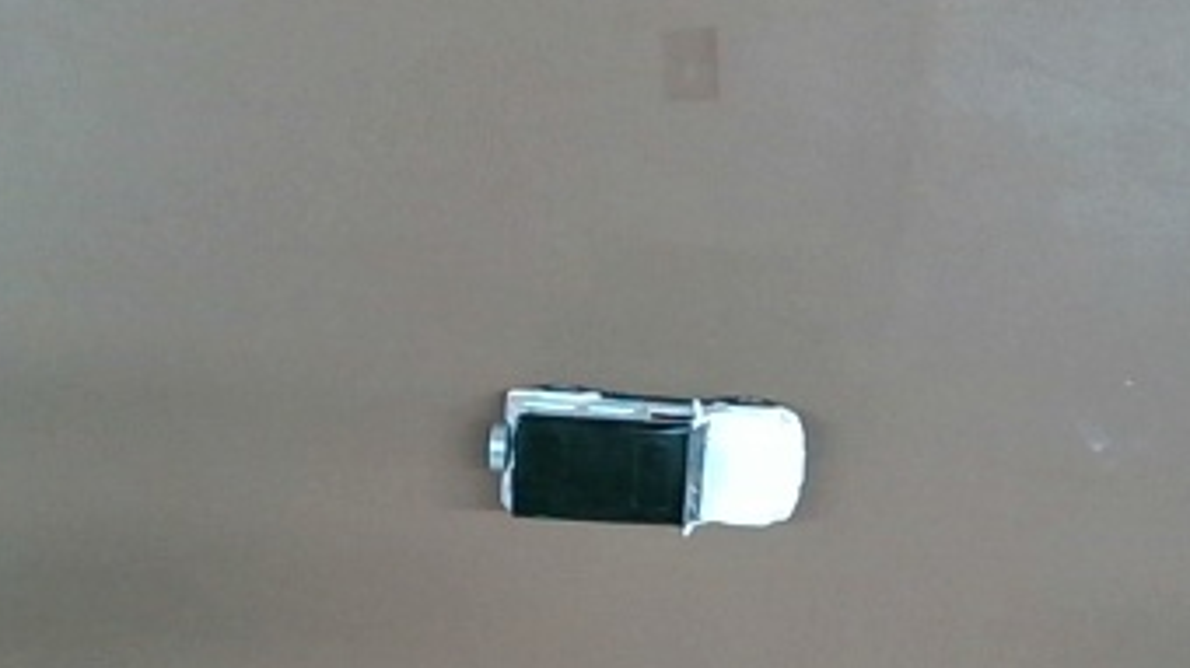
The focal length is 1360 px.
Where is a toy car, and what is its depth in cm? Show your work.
Pixel: (607, 456)
Opposite edges: (487, 447), (801, 471)
Span in the image = √((801 − 487)² + (471 − 447)²) = 315 px
True span ≈ 13.3 cm
Distance from the camera = focal length × true span ÷ span in the image = 1360 × 13.3 ÷ 315 = 57.4 cm
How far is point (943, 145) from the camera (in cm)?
58.5
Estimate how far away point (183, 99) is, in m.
0.562
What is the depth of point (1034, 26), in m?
0.580
